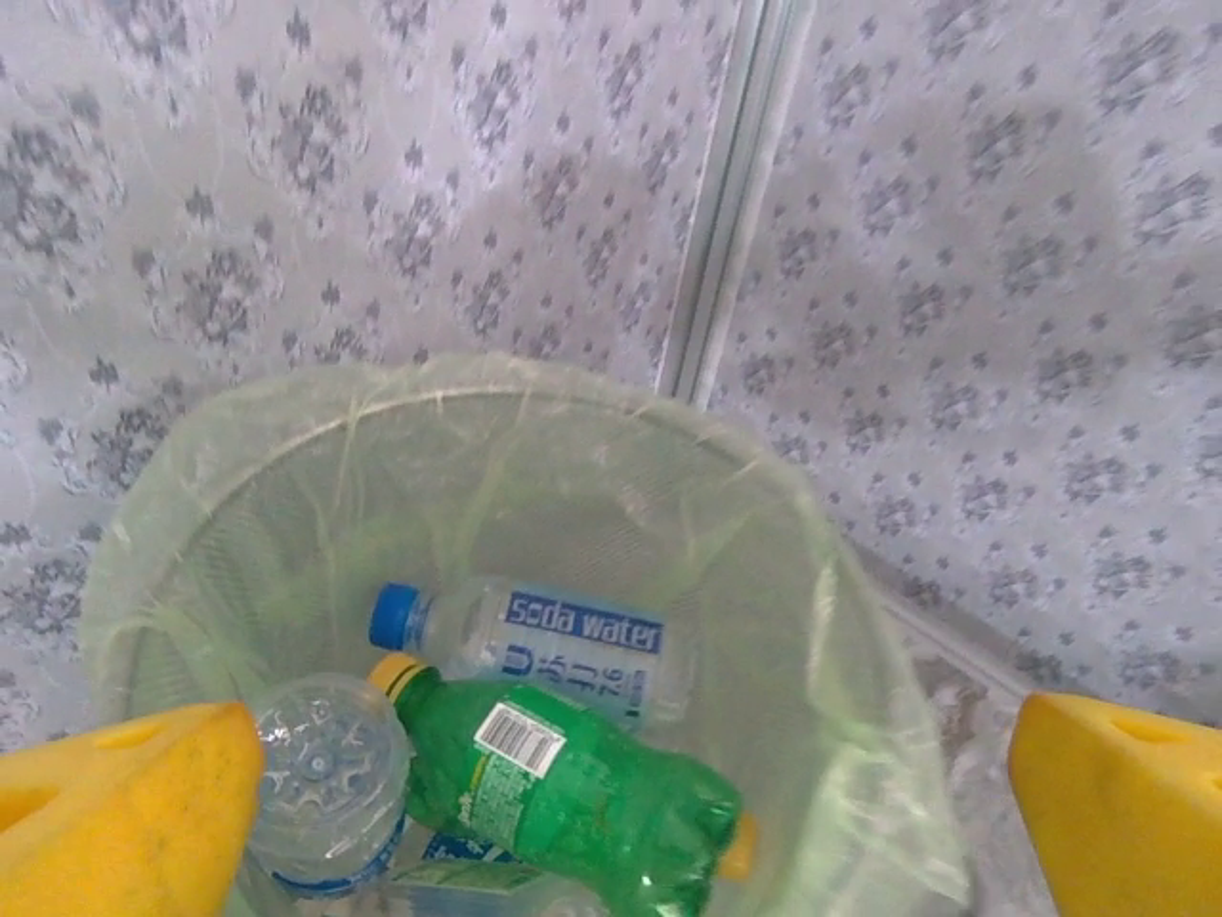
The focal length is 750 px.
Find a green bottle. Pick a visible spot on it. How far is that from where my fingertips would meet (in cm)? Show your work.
Where the fingertips would meet: at (630, 741), depth ≈ 9.3 cm
Green bottle: at (573, 784), depth ≈ 27.1 cm
Forward = object depth − fingertip depth = 27.1 − 9.3 = 17.8 cm
Right of the fingertips ≈ -1.8 cm
Down from the fingertips ≈ 8.3 cm
Total distance = √(forward² + right² + down²) = √(17.8² + (-1.8)² + 8.3²) = 19.7 cm
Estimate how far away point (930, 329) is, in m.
0.602
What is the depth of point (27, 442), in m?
0.324
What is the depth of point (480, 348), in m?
0.528
